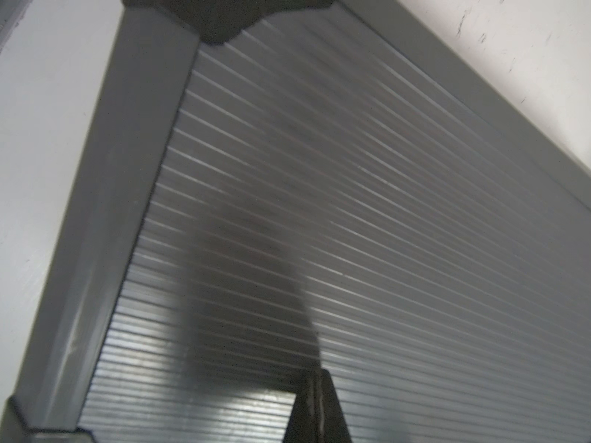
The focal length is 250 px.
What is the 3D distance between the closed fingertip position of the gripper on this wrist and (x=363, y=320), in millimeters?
33

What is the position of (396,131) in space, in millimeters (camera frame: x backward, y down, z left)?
(-90, -30, -36)

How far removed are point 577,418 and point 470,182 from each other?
0.604 ft

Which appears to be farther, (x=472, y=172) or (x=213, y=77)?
(x=472, y=172)

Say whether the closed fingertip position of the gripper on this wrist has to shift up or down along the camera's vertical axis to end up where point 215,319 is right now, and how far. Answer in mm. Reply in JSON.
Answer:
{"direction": "up", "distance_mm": 23}

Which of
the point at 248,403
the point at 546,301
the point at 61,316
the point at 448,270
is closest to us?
the point at 61,316

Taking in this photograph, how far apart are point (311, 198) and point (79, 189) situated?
0.212ft

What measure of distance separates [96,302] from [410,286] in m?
0.108

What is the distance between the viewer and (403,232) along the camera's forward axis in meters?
0.097

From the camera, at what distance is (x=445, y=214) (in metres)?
0.103

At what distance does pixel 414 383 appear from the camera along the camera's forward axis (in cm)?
11.2

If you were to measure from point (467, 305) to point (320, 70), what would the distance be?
0.373 feet

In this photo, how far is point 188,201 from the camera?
0.231 feet

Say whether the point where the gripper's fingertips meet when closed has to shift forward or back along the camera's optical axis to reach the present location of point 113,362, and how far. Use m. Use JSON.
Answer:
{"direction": "back", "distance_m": 0.024}

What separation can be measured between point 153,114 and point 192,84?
0.042 ft

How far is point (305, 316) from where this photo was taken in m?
0.087

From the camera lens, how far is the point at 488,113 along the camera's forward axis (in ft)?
0.335

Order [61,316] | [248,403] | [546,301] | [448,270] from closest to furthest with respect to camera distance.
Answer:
1. [61,316]
2. [248,403]
3. [448,270]
4. [546,301]

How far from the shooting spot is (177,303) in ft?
0.239

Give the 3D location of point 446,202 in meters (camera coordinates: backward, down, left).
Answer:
(-0.103, -0.007, -0.061)

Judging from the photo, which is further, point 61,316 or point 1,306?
point 1,306

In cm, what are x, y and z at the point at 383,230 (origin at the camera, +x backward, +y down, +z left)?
(-9.4, 0.3, -3.3)

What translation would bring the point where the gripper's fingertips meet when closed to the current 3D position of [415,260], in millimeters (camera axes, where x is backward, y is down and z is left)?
(-7, -37, -51)

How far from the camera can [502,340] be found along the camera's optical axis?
0.128 m

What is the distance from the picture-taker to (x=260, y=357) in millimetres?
84

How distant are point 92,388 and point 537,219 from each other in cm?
18.9

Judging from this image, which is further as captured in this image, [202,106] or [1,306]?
[1,306]
